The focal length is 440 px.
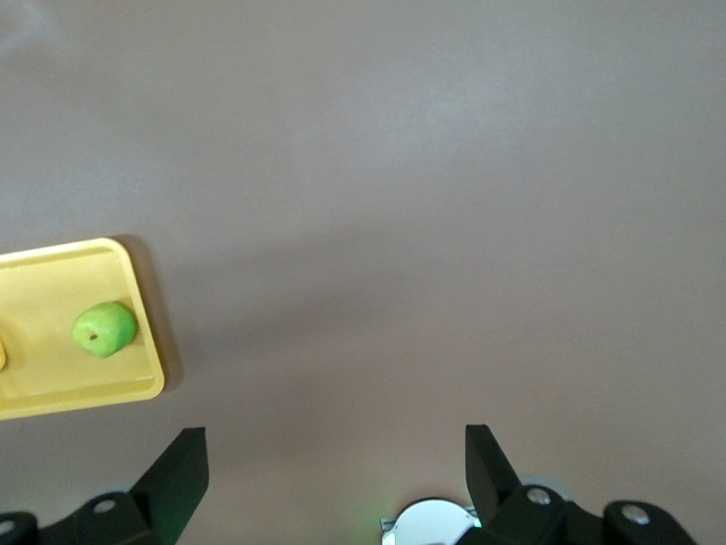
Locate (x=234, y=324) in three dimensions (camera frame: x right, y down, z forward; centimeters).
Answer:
(-20.8, 7.9, 69.5)

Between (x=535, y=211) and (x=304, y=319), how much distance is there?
0.38 m

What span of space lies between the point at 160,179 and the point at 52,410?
431 mm

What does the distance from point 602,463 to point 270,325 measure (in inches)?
23.57

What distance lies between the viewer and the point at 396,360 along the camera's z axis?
699 mm

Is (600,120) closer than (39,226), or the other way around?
(600,120)

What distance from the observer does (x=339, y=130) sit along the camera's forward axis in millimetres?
618

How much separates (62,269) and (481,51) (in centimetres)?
70.1

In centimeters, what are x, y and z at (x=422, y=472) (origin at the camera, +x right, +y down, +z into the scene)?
(9.7, 33.9, 74.7)

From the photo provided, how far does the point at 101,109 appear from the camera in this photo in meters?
0.62

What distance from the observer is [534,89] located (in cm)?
59.5

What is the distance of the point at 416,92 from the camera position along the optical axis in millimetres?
602

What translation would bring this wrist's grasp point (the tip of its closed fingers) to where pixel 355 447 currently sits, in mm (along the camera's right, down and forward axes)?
(-6, 234, 577)

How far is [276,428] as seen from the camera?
2.419ft

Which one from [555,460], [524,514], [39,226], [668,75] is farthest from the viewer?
[555,460]

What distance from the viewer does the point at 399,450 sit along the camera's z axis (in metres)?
0.74

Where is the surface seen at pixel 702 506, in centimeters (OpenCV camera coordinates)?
(57.3, 39.5, 74.1)

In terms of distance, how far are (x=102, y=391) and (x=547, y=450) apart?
0.74 m

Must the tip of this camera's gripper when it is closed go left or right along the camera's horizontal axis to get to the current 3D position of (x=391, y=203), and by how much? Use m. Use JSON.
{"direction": "right", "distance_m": 0.049}

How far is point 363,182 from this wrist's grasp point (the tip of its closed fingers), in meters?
0.51

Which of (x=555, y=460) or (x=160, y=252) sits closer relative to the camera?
(x=160, y=252)

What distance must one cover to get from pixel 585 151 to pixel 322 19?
1.328ft

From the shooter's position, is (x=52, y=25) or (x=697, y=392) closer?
(x=52, y=25)

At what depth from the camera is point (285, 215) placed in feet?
2.13

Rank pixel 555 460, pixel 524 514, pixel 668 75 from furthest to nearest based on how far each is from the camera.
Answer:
pixel 555 460 > pixel 668 75 > pixel 524 514

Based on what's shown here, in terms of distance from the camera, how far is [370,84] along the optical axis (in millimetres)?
602

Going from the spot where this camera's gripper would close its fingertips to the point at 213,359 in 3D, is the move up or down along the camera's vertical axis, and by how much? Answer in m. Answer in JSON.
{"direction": "down", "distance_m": 0.078}
